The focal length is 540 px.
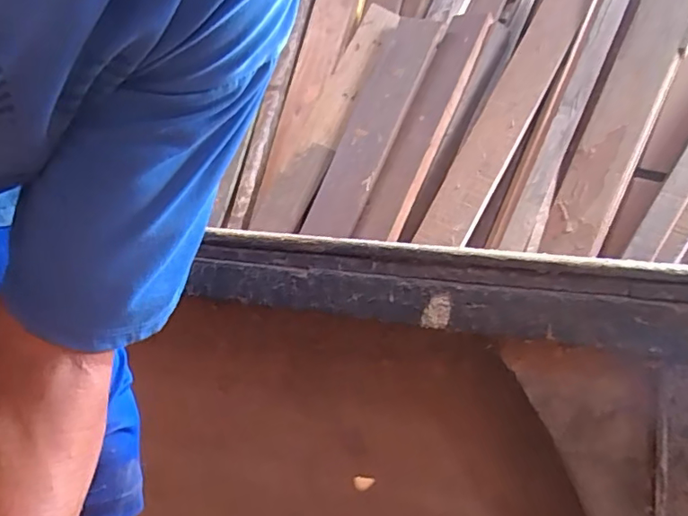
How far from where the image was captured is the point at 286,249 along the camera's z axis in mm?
613

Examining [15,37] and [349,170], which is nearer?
[15,37]

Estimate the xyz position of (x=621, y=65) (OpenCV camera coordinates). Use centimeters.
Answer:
(62.6, -43.5, 121.3)

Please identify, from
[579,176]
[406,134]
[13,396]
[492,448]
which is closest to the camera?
[13,396]

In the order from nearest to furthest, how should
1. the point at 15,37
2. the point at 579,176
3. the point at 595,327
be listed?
1. the point at 15,37
2. the point at 595,327
3. the point at 579,176

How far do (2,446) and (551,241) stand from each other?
3.697 ft

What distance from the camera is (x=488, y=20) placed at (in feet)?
4.373

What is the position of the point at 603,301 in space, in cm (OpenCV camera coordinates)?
(25.1, 4.2, 52.1)

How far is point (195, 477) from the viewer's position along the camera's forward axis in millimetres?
781

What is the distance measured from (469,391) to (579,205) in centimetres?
71.8

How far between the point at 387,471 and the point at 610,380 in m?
0.312

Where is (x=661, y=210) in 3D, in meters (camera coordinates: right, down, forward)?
(0.676, -0.101, 1.148)

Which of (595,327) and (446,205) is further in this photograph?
(446,205)

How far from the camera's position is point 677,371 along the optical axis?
1.643ft

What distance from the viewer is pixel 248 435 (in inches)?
30.28

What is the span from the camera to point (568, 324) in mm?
523

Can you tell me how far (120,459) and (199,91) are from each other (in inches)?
11.40

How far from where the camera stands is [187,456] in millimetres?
783

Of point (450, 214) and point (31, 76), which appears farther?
point (450, 214)

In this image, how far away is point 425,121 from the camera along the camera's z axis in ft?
4.356

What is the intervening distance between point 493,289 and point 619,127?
857 millimetres

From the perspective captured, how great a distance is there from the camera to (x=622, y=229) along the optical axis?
1184 mm

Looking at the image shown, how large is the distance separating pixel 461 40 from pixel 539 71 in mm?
209
